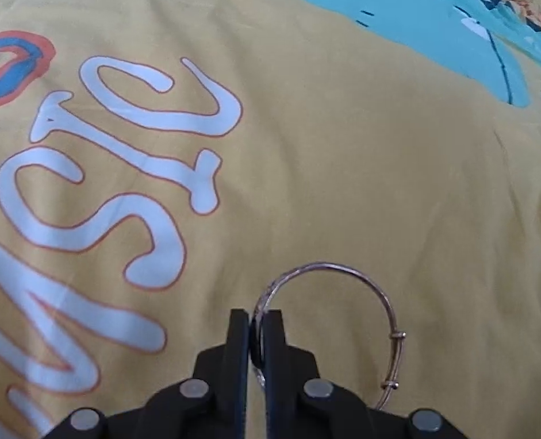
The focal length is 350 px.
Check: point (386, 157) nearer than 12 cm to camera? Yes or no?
No.
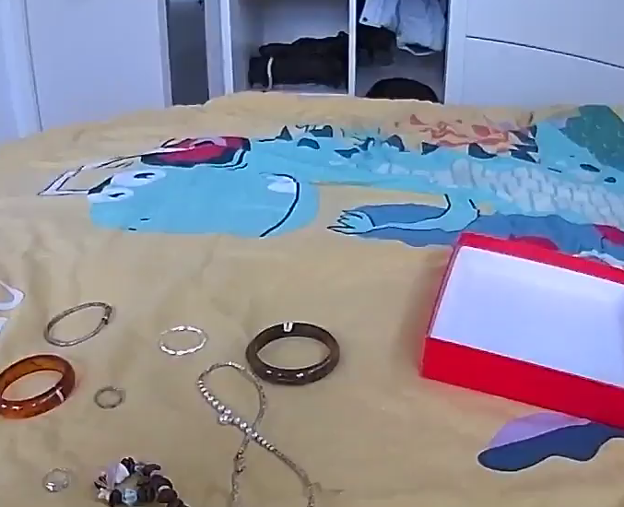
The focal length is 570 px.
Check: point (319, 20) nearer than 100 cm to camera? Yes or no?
No.
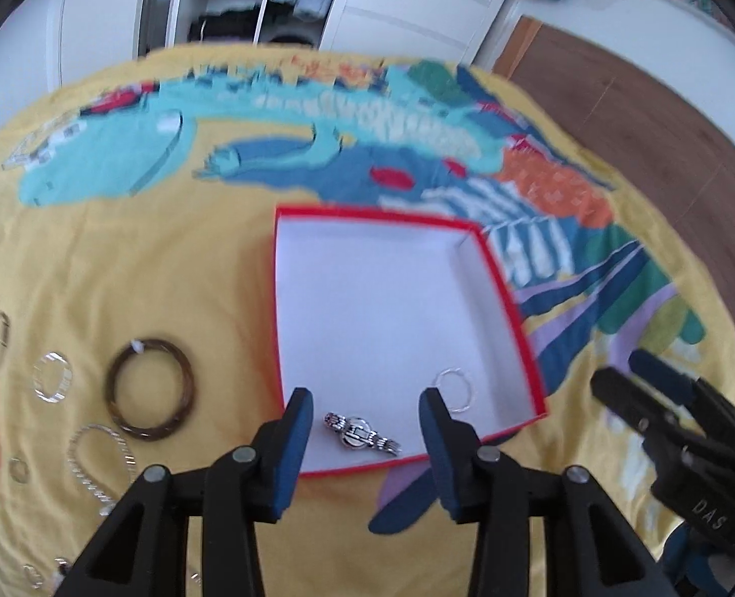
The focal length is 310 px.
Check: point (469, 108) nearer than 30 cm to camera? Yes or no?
No.
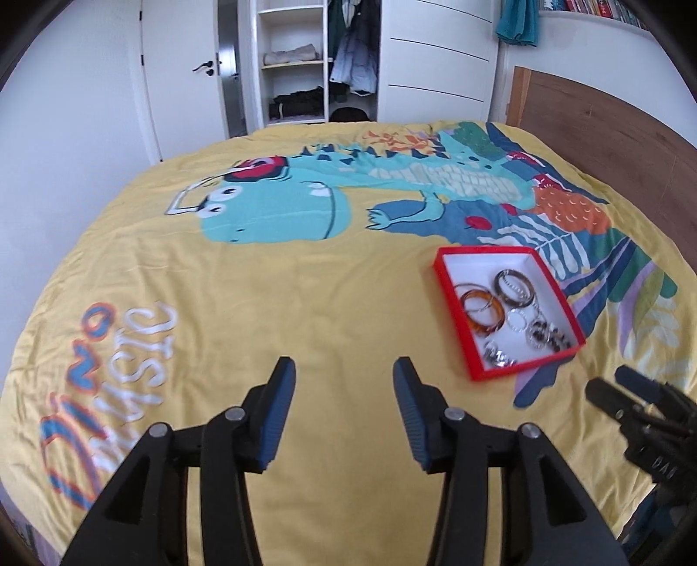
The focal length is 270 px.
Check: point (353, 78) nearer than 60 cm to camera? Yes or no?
No.
